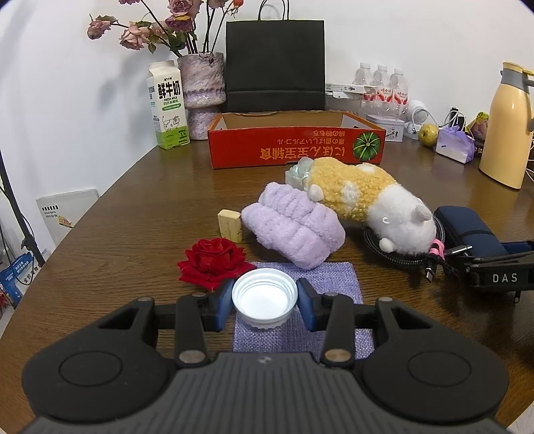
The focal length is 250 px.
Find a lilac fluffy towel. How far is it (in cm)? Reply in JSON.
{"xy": [303, 229], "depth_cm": 19.4}
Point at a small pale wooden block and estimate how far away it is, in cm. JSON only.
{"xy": [230, 228], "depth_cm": 24.5}
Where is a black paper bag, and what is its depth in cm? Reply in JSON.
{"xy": [275, 60], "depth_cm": 53.7}
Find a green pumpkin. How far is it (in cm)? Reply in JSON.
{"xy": [366, 147], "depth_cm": 42.7}
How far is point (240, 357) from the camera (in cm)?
5.9
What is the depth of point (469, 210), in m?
0.24
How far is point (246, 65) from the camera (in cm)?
54.4
